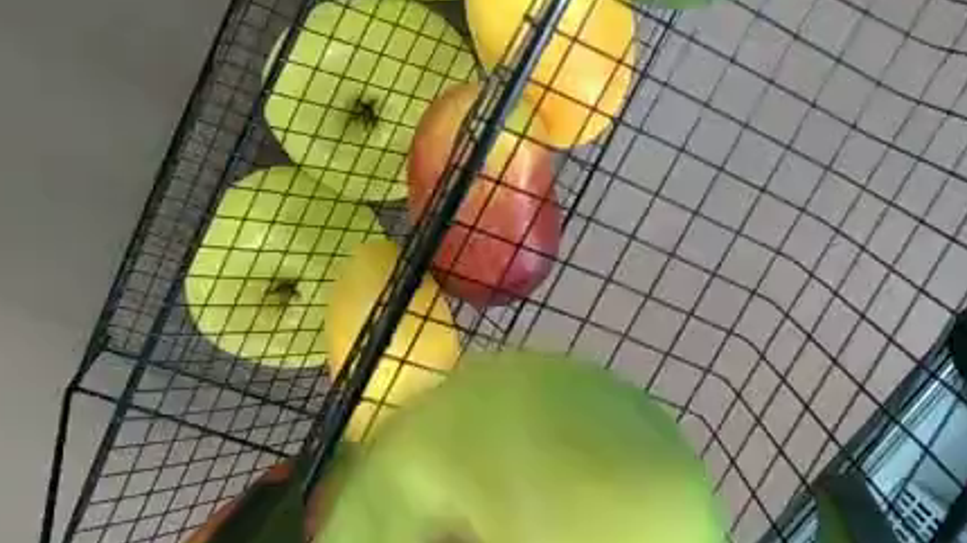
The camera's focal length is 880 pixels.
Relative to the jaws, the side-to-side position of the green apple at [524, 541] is 7mm left.
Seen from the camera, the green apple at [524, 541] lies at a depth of 144mm.
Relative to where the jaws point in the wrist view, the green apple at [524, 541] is 5mm down.
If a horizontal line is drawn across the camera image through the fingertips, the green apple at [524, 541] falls below it.
